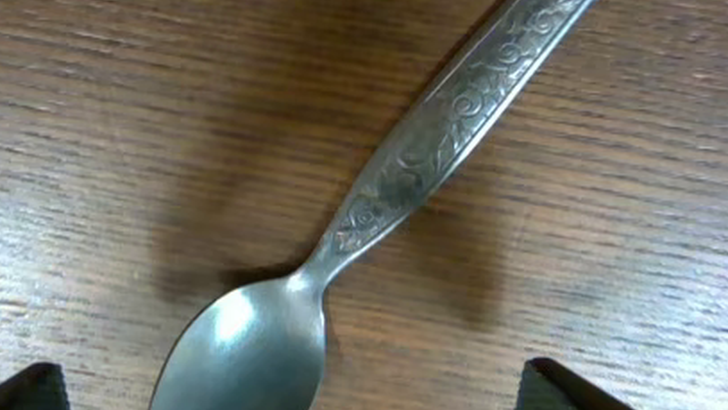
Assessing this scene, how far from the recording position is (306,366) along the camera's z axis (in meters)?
0.106

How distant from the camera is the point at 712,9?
8.6 centimetres

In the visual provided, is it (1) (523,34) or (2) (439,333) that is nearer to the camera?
(1) (523,34)

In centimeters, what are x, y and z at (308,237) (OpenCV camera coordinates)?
(-1.0, 0.6, 10.2)

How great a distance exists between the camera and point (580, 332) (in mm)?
109

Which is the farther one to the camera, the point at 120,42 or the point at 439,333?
the point at 439,333

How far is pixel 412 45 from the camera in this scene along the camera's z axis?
8.8 centimetres

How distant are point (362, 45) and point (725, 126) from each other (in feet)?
0.184

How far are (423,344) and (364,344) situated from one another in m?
0.011

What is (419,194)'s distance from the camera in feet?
0.320

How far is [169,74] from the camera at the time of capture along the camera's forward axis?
0.295 ft

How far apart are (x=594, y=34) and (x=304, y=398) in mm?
76

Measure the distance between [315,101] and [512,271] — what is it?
0.045 meters

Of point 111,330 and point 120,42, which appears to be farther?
point 111,330

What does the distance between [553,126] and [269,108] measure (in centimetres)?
4.5

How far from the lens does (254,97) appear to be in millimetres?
91

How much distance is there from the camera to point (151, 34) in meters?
0.087

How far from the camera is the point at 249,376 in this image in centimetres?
10.2

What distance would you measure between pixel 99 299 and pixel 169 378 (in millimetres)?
23

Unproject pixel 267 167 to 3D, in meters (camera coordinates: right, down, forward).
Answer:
(-0.016, -0.006, 0.096)

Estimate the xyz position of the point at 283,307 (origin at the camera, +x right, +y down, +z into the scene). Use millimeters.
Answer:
(-15, 18, 104)
